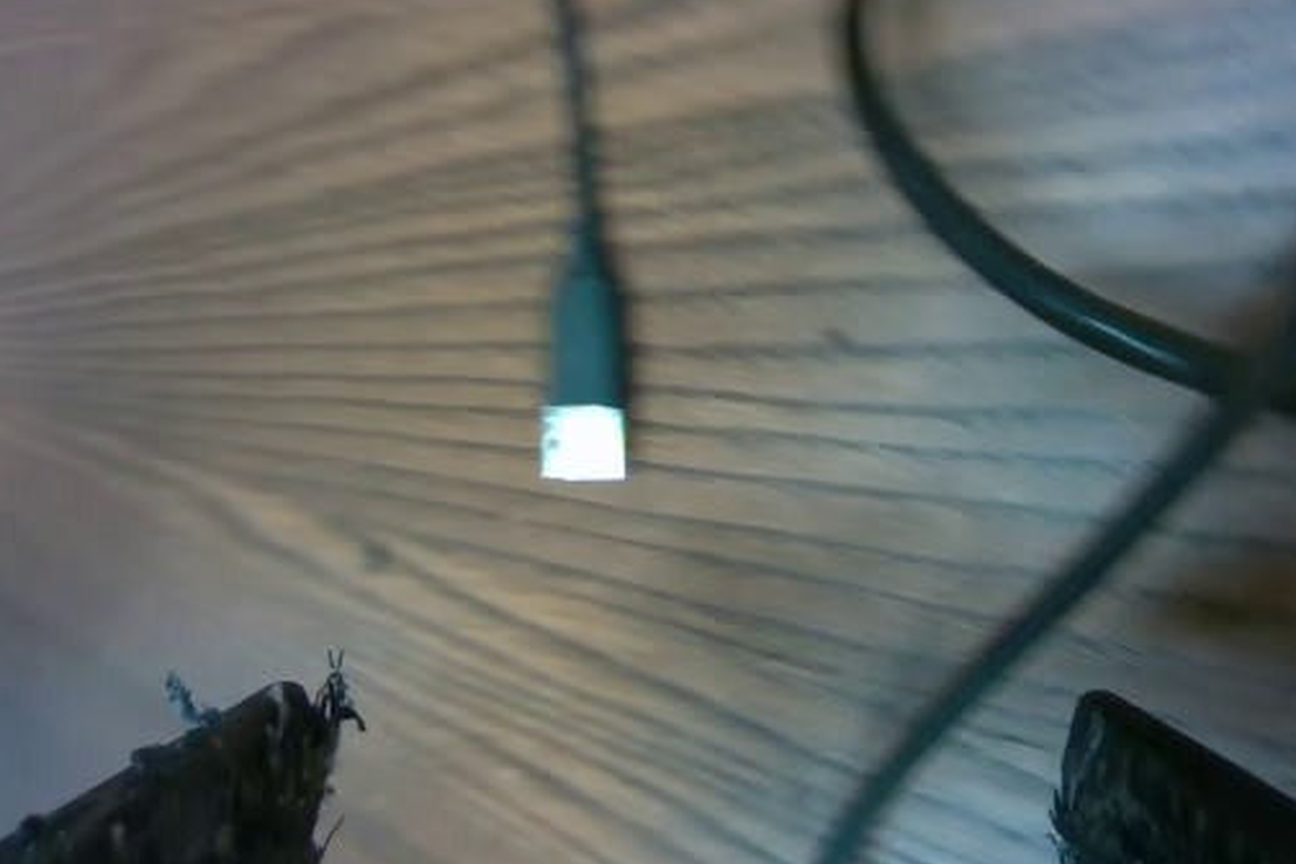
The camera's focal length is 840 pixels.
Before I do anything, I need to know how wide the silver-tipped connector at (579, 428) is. 1.5 cm wide.
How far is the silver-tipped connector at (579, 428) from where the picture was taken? 15.3 cm from the camera.
